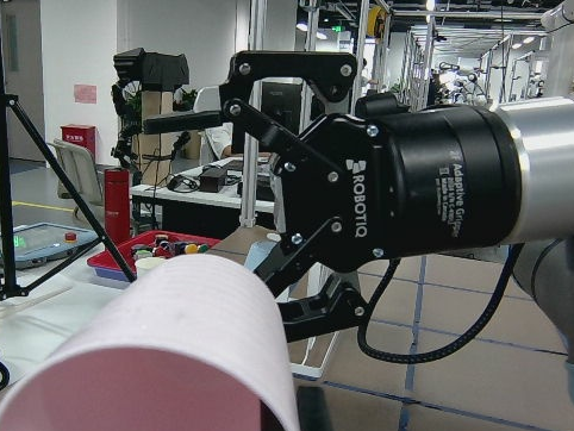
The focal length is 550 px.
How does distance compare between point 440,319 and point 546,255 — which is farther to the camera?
point 440,319

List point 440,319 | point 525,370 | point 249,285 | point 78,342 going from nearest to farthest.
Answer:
point 78,342 → point 249,285 → point 525,370 → point 440,319

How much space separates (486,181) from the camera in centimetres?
24.7

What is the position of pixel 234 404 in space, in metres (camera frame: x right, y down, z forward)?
(-0.019, 0.068, 0.197)

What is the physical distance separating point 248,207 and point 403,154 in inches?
48.23

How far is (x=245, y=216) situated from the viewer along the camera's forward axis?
147.0 cm

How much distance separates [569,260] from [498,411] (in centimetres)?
52.0

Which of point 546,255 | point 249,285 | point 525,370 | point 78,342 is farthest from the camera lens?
point 525,370

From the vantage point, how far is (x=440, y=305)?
106.1 cm

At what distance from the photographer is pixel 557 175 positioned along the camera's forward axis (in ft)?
0.816

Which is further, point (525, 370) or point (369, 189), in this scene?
point (525, 370)

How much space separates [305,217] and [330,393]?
0.525 m

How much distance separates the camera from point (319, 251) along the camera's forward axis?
0.265m

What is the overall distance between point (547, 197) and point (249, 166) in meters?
1.206

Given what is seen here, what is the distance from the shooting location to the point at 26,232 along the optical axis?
56.78 inches

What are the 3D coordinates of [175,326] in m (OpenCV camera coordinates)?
(-0.026, 0.026, 0.128)

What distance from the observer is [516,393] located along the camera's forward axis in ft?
2.535

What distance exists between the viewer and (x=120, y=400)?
0.172 meters

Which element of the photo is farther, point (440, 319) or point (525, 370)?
point (440, 319)

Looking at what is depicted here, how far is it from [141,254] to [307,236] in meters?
1.134

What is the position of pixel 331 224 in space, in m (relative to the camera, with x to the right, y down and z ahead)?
(0.021, 0.004, 0.262)

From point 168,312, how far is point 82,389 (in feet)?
0.150

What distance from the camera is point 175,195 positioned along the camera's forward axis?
211.4 cm
